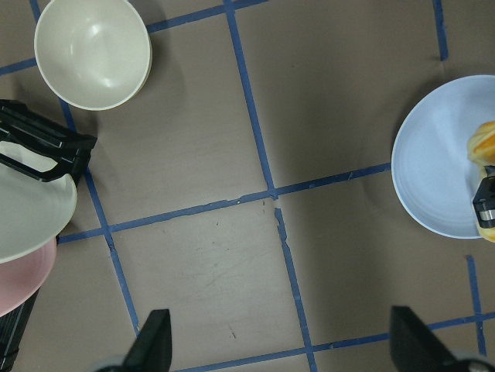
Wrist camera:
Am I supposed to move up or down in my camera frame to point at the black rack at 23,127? up
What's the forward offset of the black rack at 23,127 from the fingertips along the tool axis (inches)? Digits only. 10.3
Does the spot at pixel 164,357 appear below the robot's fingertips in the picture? yes
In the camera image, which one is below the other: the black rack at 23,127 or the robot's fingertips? the robot's fingertips
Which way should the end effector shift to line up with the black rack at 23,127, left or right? left
